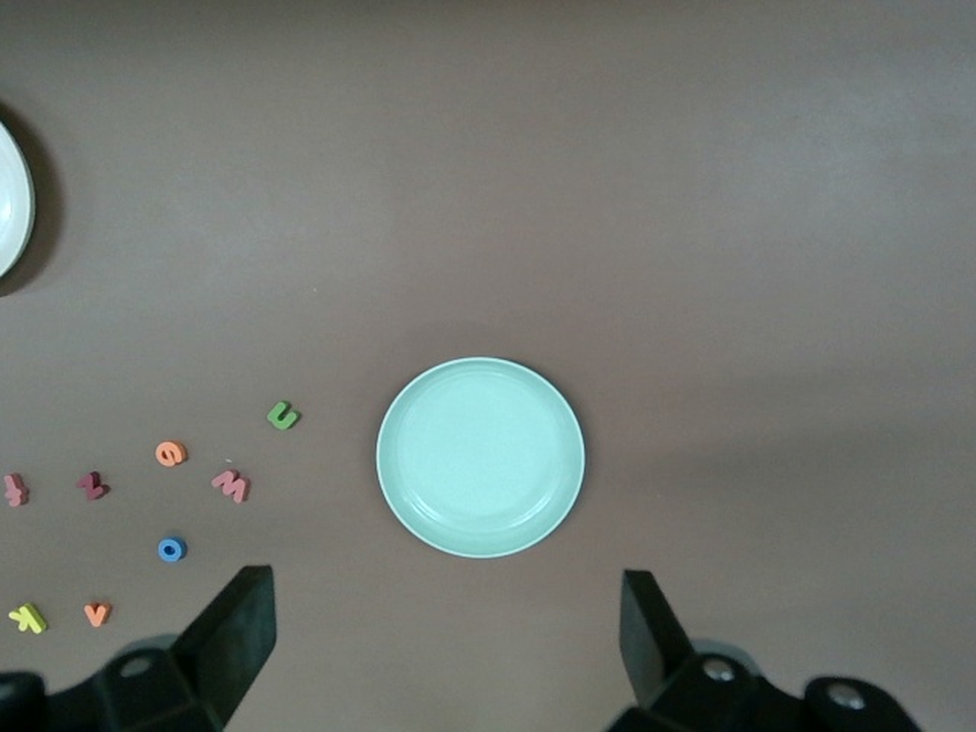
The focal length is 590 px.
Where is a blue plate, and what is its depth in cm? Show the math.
Location: (479, 446)
Endpoints: (377, 457), (583, 457)
Span in the image = 583 - 377 = 206 px
Physical span: about 19.7 cm
Depth = focal length * physical span / span in the image = 590 * 19.7 / 206 = 56.4 cm
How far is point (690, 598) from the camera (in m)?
0.60
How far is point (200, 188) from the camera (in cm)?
55.8
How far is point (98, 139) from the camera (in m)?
0.56
